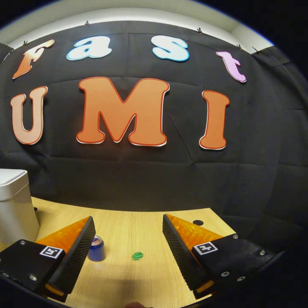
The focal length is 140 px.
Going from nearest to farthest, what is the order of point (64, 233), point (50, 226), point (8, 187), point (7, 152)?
point (64, 233), point (8, 187), point (50, 226), point (7, 152)

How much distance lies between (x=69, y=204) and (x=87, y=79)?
74.8 cm

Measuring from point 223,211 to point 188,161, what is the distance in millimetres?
554

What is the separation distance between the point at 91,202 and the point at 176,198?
1.483ft

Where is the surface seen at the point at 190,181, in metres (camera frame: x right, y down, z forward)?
(0.198, 0.161, 0.686)

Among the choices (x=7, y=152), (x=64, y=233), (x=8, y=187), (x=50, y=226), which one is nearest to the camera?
(x=64, y=233)

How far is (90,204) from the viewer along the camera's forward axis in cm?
62.1

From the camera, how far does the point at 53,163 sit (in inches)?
20.62

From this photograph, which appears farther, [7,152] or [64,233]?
[7,152]

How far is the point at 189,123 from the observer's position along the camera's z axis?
2.009 feet

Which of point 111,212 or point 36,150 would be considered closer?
point 36,150

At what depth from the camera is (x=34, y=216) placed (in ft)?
1.091

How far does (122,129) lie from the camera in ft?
1.812

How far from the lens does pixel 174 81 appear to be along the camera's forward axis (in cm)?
56.8

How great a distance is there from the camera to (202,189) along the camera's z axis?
0.715m

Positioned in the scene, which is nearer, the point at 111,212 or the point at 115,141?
the point at 115,141

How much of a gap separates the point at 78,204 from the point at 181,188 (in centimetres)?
55.7

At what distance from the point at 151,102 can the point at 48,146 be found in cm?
52.4

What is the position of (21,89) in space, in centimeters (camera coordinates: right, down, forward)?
(-68.7, -42.8, 39.8)

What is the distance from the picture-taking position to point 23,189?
11.38 inches

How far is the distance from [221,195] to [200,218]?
221 millimetres

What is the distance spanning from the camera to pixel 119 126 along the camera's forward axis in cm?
54.6

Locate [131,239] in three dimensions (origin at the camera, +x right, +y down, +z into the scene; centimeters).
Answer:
(-7.0, 39.6, 45.7)
